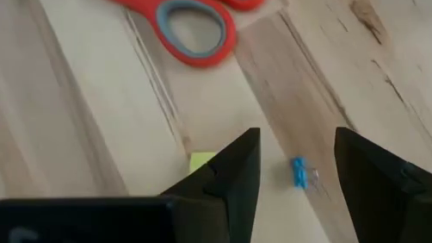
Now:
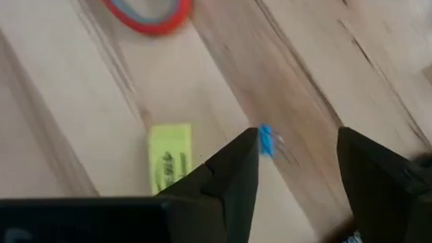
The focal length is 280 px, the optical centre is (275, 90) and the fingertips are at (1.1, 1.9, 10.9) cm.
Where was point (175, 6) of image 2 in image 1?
[221, 42]
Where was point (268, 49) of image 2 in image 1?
[305, 84]
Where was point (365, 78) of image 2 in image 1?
[397, 117]
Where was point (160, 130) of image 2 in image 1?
[199, 156]
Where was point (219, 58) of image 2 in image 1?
[258, 90]
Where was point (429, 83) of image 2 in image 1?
out of view
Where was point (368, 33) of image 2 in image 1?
[402, 73]
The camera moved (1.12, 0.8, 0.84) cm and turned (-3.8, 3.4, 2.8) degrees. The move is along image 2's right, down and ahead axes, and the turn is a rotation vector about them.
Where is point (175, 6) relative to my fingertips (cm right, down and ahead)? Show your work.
Same point in image 1: (221, 42)
Lens distortion: small
With the camera's turn undone = (221, 42) rotated by (3.8, -3.4, -2.8) degrees = (200, 25)
Disparity in x = 200 - 175 = 25 px
Pixels from centre = 200 - 275 = -75 px
Depth = (focal length × move right - pixels from centre × move ahead) / disparity = (280 × 1.12 - (-75) × 0.84) / 25 = (313.6 - (-63)) / 25 = 376.6 / 25 = 15.1 cm
Right of the camera = (x - centre x) × depth / focal length = (175 - 275) × 15.1 / 280 = -5.4 cm
Down from the camera = (y - centre y) × depth / focal length = (6 - 90) × 15.1 / 280 = -4.5 cm
Offset = (right, down, depth) - fingertips = (-5.4, -4.5, 15.1) - (1.1, 1.9, 10.9) = (-6.5, -6.4, 4.2) cm
Would the fingertips close on that exact spot? no
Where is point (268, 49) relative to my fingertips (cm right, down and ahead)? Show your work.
Same point in image 1: (305, 84)
Lens distortion: small
With the camera's turn undone = (305, 84) rotated by (3.8, -3.4, -2.8) degrees = (288, 64)
Disparity in x = 288 - 268 = 20 px
Pixels from centre = 288 - 275 = 13 px
Depth = (focal length × move right - pixels from centre × move ahead) / disparity = (280 × 1.12 - 13 × 0.84) / 20 = (313.6 - 10.92) / 20 = 302.68 / 20 = 15.1 cm
Right of the camera = (x - centre x) × depth / focal length = (268 - 275) × 15.1 / 280 = -0.4 cm
Down from the camera = (y - centre y) × depth / focal length = (49 - 90) × 15.1 / 280 = -2.2 cm
Offset = (right, down, depth) - fingertips = (-0.4, -2.2, 15.1) - (1.1, 1.9, 10.9) = (-1.5, -4.1, 4.2) cm
Would the fingertips close on that exact spot? no
